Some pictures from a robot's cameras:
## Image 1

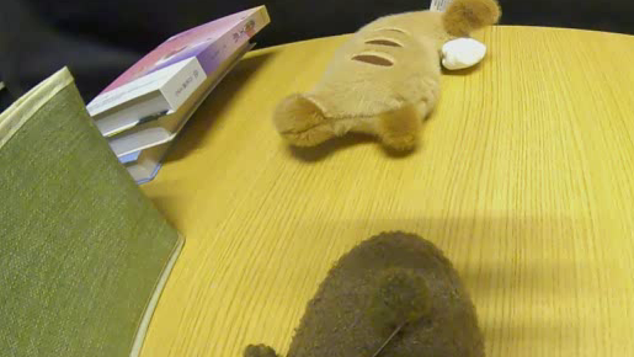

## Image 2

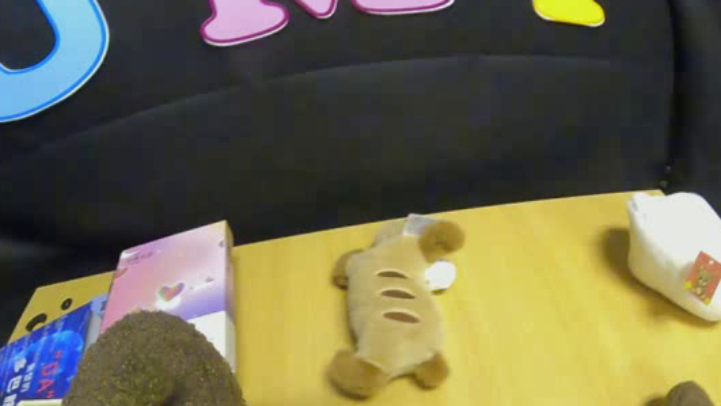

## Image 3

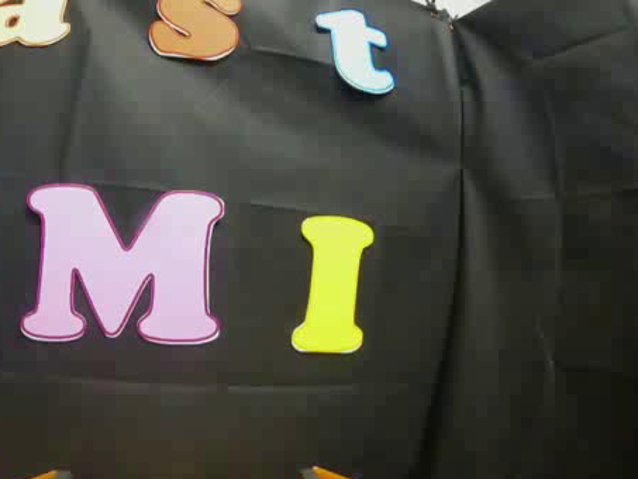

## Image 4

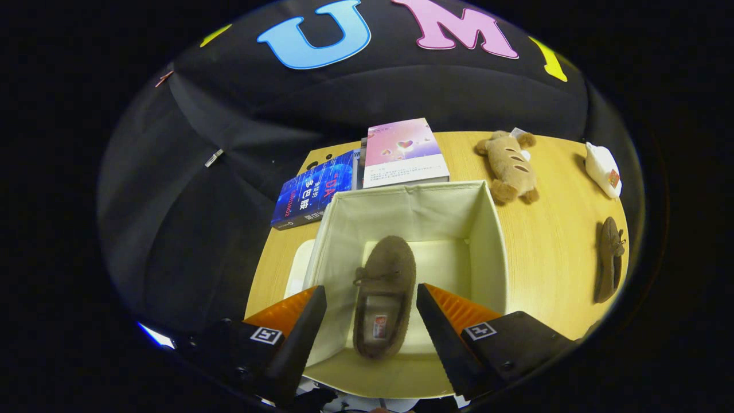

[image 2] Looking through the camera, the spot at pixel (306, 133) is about 66.5 cm away.
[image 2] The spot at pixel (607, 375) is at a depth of 39.2 cm.
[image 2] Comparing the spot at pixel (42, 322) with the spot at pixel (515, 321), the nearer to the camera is the spot at pixel (515, 321).
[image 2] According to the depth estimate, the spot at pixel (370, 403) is 40.3 cm from the camera.
